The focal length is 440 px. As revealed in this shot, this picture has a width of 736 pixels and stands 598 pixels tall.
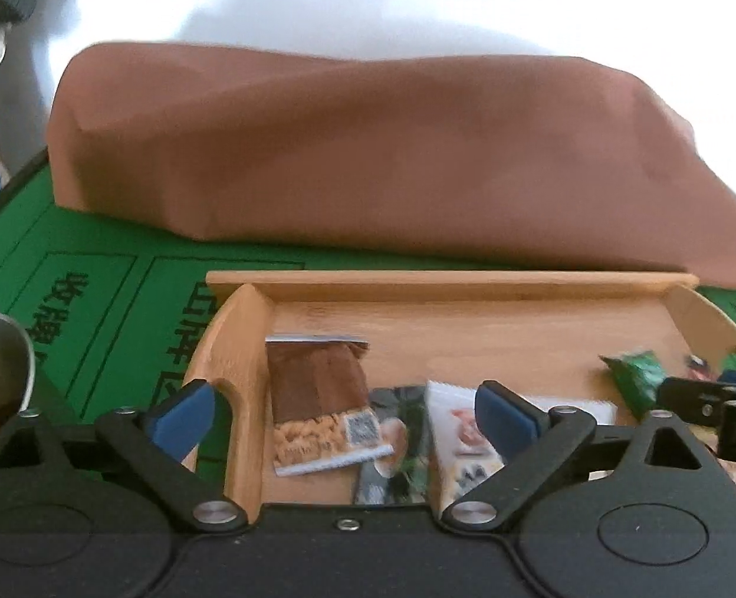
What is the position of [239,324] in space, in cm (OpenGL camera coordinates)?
(-7.1, -1.4, -23.5)

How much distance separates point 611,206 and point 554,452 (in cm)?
32.7

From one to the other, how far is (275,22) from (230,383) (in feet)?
2.22

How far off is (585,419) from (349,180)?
0.27 meters

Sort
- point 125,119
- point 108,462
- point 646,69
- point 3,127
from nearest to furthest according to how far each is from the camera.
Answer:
point 108,462, point 125,119, point 646,69, point 3,127

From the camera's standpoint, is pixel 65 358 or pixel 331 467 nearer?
pixel 331 467

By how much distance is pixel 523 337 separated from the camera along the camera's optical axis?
0.27 metres

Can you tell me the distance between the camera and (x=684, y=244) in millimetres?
323

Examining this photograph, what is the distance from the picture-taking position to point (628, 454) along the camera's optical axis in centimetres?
7.2

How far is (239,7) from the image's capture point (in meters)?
0.61

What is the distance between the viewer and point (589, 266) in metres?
0.32

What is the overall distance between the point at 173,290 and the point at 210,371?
0.12 meters

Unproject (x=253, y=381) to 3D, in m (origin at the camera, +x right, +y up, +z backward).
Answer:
(-0.059, -0.043, -0.221)

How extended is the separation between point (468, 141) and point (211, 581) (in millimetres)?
354

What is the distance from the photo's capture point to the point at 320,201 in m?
0.32

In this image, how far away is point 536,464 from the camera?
7.5 centimetres

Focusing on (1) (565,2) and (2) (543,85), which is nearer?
(2) (543,85)

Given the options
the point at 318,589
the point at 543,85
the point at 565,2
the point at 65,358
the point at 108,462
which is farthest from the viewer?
the point at 565,2

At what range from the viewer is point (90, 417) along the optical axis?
21.2 centimetres

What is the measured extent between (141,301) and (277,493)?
0.568 feet

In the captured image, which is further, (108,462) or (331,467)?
(331,467)

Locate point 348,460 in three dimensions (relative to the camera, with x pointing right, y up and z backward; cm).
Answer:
(-0.8, -7.5, -19.3)

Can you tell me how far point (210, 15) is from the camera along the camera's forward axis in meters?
0.62
